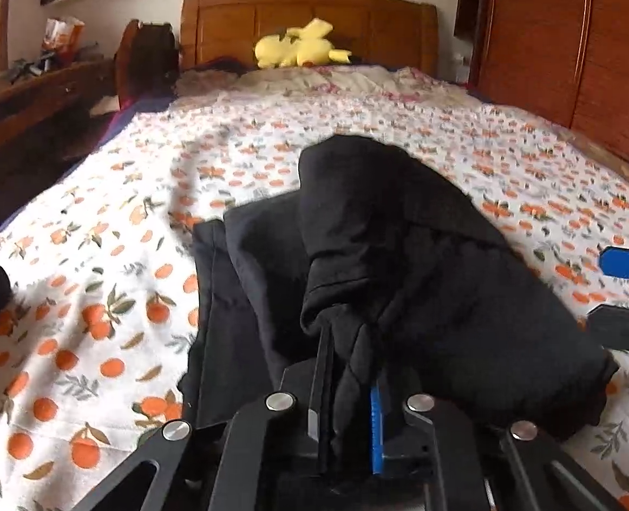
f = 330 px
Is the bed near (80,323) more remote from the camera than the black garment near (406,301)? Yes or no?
Yes
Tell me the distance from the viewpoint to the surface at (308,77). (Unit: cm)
Roughly 138.9 centimeters from the viewpoint.
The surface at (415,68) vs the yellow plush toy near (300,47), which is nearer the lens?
It's the yellow plush toy near (300,47).
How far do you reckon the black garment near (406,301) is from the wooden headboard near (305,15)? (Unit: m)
Around 1.950 meters, point to point.
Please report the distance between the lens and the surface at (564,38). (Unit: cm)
Estimated at 82.1 centimeters.
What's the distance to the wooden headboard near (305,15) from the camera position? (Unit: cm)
I'd say 152.8 centimeters.
